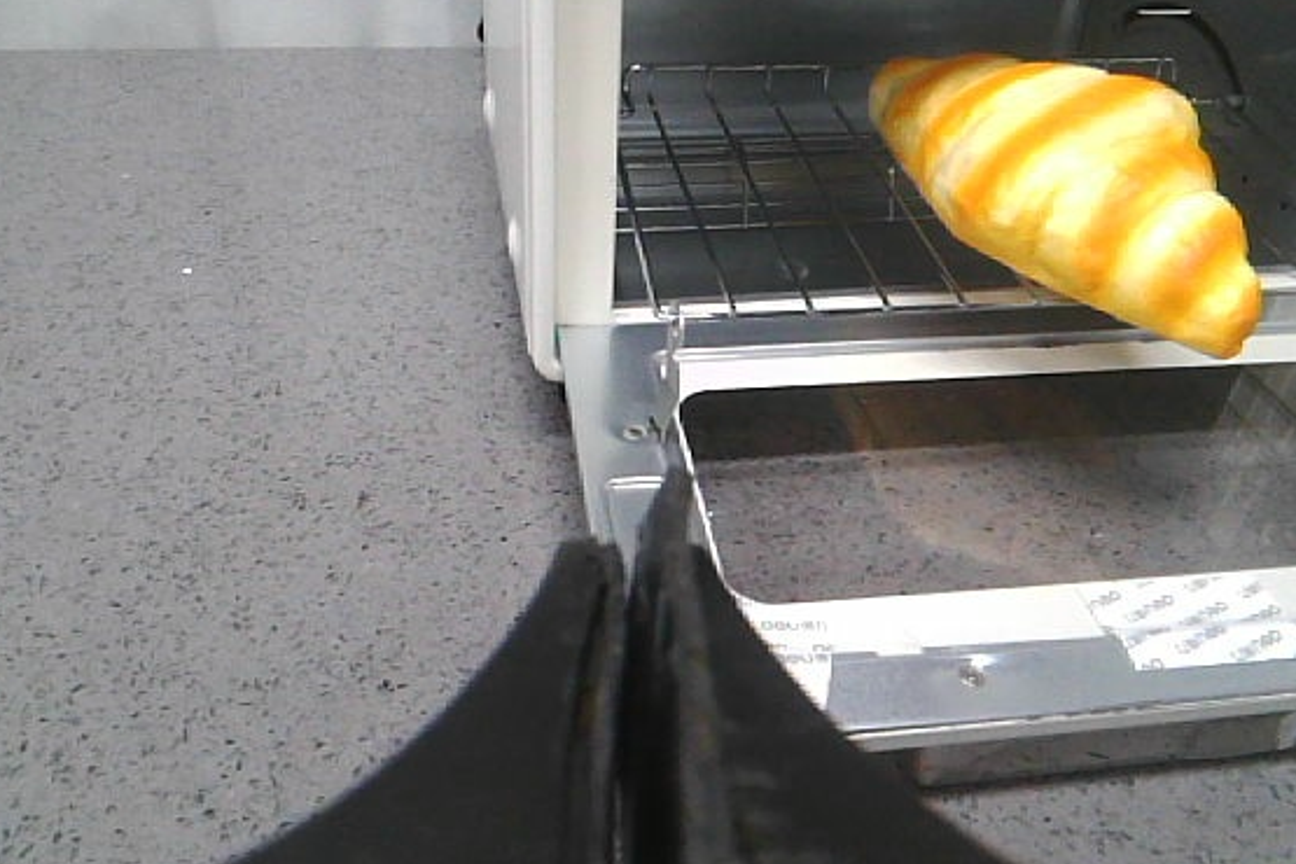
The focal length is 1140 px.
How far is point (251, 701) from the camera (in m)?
0.29
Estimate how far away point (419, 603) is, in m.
0.33
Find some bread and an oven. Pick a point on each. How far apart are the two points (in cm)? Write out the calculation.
Bread: at (1065, 169), depth ≈ 32.5 cm
Oven: at (1040, 538), depth ≈ 35.8 cm
Gap in the image plane ≈ 10.9 cm
Depth gap = 35.8 - 32.5 = 3.3 cm
Straight-line distance = √(gap in the image plane² + depth gap²) = √(10.9² + 3.3²) = 11.4 cm
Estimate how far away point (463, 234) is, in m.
0.51
